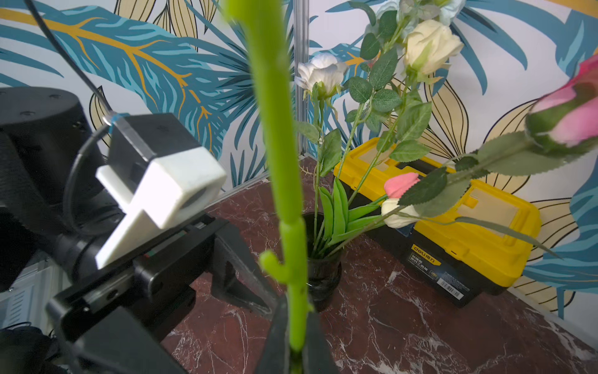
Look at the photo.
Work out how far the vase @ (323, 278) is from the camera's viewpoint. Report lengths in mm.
Around 354 mm.
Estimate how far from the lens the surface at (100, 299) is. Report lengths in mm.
Around 110 mm.
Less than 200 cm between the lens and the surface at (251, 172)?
Yes.
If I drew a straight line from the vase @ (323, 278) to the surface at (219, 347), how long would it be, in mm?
Around 230 mm.
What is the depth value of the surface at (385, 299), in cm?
Around 43.6 cm.
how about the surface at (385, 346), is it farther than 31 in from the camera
No.
